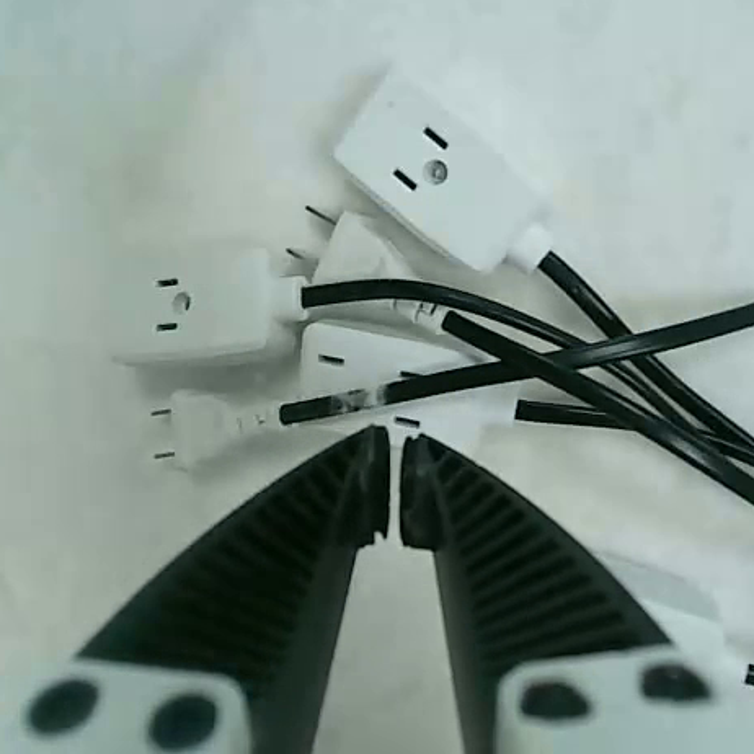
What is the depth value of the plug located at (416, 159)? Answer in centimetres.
Depth: 16.8 centimetres.
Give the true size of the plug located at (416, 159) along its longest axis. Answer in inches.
around 2.1 inches
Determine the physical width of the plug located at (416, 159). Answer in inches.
I'd put it at 1.0 inches.
